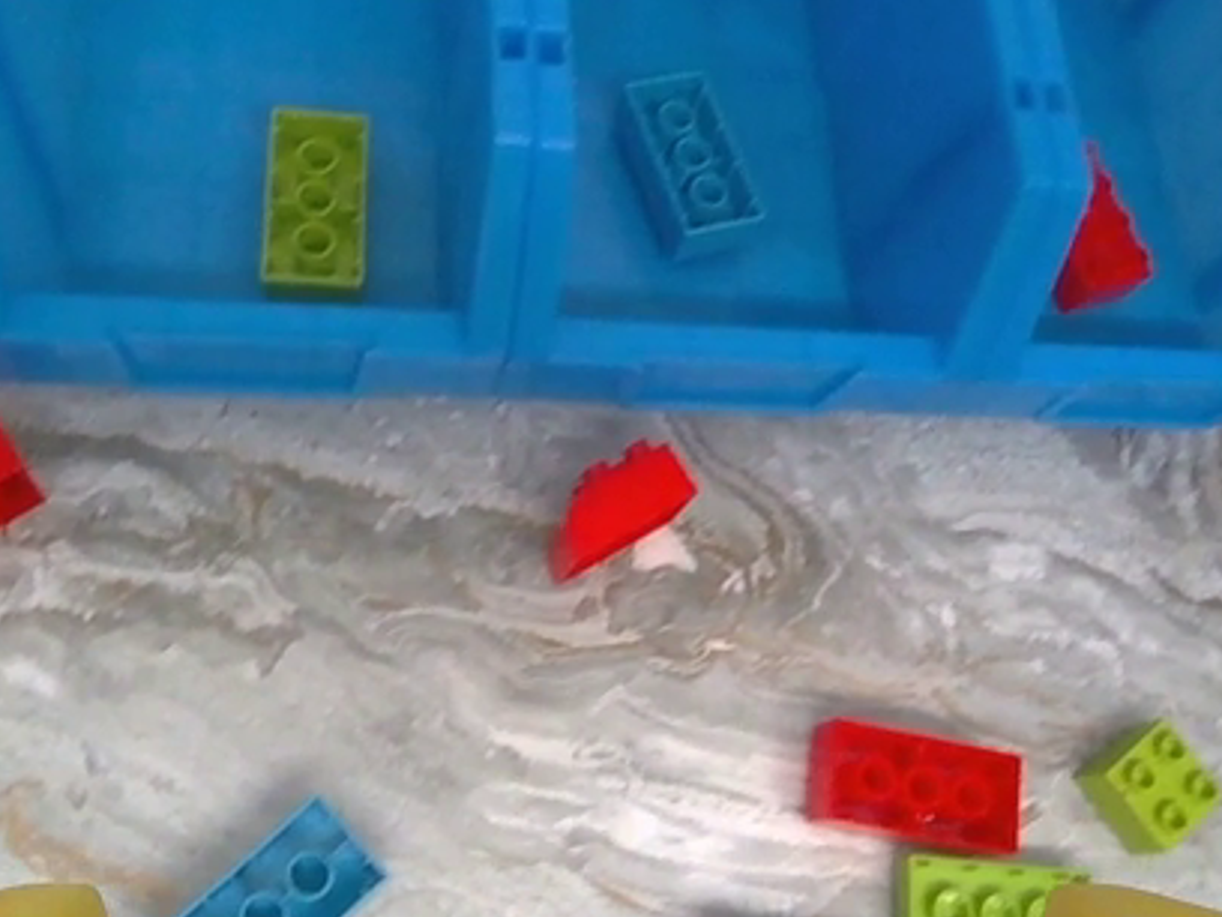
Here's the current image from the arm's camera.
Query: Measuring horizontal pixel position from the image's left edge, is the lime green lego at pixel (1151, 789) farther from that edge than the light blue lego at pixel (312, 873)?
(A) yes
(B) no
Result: A
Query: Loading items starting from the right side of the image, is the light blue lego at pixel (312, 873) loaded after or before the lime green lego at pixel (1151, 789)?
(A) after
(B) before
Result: A
